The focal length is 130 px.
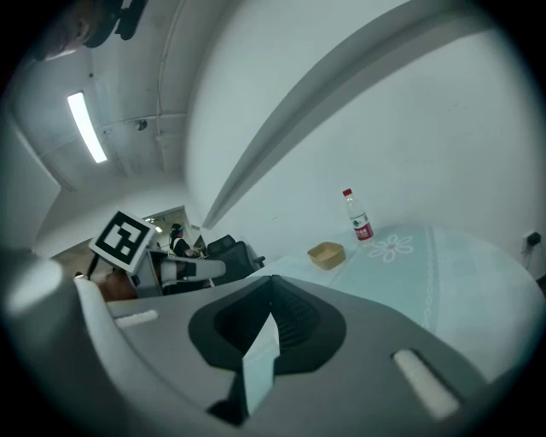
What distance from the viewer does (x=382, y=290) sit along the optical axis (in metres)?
0.22

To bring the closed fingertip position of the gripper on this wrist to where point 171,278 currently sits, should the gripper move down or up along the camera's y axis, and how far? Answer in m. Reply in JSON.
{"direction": "down", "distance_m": 0.025}

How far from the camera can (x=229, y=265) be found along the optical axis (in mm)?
1480

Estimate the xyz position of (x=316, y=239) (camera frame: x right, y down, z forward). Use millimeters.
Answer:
(300, 169, 866)

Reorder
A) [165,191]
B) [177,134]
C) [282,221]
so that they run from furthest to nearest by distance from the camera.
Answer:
[165,191] > [177,134] > [282,221]

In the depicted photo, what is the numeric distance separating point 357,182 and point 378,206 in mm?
154

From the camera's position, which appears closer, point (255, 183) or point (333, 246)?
point (333, 246)

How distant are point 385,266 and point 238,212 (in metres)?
1.52

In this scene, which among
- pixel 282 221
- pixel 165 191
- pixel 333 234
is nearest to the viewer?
pixel 333 234

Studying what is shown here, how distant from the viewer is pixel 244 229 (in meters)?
1.62

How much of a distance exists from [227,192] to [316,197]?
1145 mm

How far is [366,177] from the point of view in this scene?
0.52 m

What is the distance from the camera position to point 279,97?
1.731 feet

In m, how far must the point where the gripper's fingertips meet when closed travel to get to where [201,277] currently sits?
0.10

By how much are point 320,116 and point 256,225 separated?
1120mm

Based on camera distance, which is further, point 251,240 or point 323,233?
point 251,240

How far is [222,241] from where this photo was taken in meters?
1.65

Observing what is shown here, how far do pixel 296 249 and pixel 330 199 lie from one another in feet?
1.73

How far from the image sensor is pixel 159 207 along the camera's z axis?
265.0 centimetres

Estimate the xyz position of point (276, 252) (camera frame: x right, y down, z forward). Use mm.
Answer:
(38, 370, 1258)

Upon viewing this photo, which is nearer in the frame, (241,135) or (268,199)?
(241,135)

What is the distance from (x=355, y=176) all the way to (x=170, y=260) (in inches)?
28.78

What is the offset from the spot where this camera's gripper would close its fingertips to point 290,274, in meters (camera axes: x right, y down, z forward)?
(0.085, 0.212, 0.438)

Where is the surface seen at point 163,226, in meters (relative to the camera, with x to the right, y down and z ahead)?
(-3.895, 0.404, 3.760)

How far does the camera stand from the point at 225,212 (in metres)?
1.90

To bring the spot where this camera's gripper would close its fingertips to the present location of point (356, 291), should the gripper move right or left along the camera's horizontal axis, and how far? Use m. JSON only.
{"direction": "right", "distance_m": 0.217}

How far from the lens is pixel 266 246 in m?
1.36
